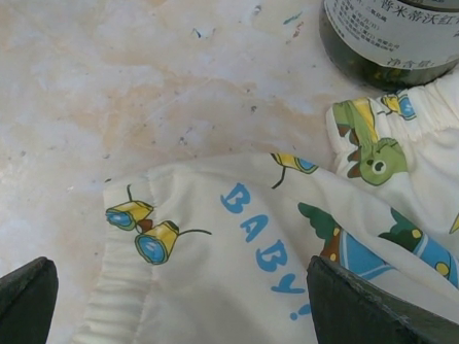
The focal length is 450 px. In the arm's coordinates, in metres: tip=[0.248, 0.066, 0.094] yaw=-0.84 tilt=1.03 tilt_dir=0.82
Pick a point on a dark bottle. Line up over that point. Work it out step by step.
Dark bottle: pixel (413, 8)
Spot straight below the gripper: (201, 270)
Error right in the image ≈ 0.080 m
Error up in the image ≈ 0.087 m
Image right, in the arm's axes = (cos(yaw), sin(yaw)) = (cos(-0.84), sin(-0.84)) = (0.667, -0.745)
Image up, in the arm's axes = (-sin(yaw), cos(yaw)) = (0.745, 0.667)
Move = error right × image right + error up × image up = 0.080 × (0.667, -0.745) + 0.087 × (0.745, 0.667) = (0.118, -0.002) m
Goal = tip + move = (0.248, 0.066) + (0.118, -0.002) = (0.366, 0.064) m
Distance to move = √(0.118² + (-0.002)²) = 0.118 m
Lined up to begin with (within 0.02 m)? 0.118 ≥ 0.02, so no
